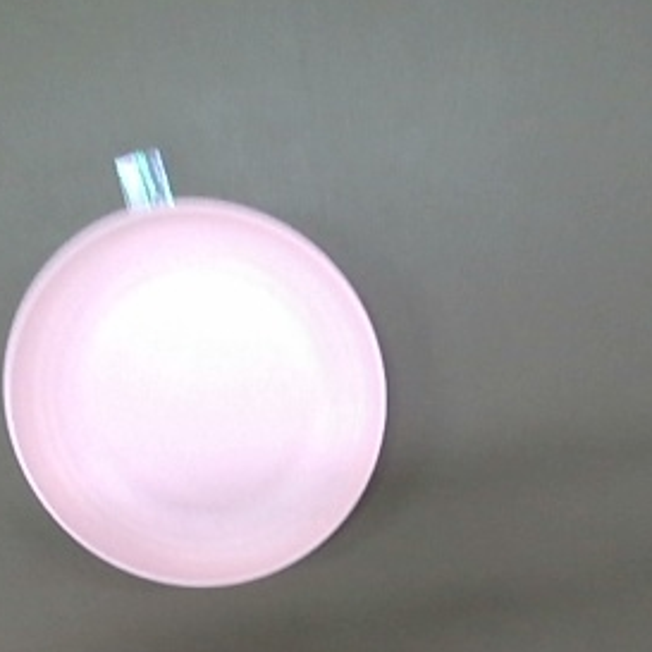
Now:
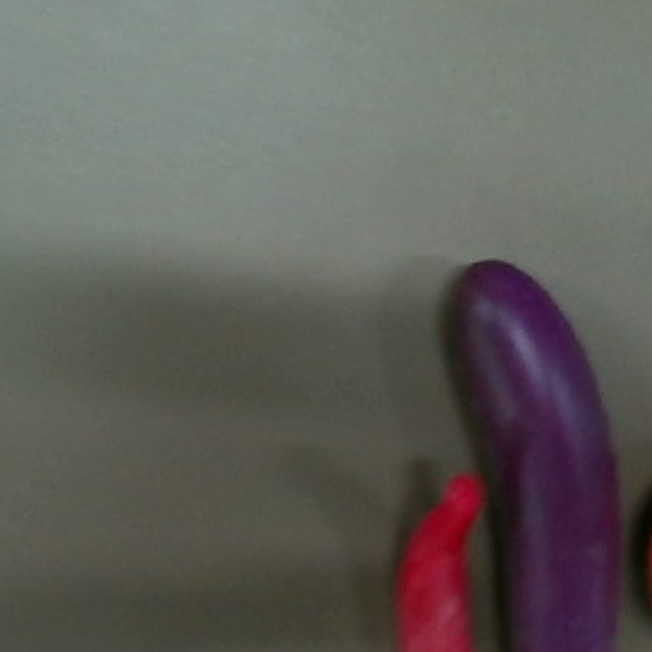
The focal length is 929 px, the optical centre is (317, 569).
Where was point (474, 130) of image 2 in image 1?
out of view
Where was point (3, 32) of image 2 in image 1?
[559, 160]
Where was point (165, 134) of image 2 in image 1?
[651, 182]
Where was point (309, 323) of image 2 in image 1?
out of view
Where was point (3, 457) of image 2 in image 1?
[589, 394]
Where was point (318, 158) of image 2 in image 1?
out of view
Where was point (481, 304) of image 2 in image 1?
out of view
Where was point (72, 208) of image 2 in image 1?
[607, 239]
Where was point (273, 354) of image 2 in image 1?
out of view
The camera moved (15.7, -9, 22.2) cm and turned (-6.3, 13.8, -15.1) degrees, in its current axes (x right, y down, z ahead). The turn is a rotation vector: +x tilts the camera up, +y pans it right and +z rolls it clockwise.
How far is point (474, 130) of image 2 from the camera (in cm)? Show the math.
In image 1: out of view, so can't triangulate
Estimated depth ~ 28.5 cm
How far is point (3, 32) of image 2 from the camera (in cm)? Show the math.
In image 1: (559, 160)
Lens distortion: too large to triangulate
Estimated depth ~ 25.6 cm
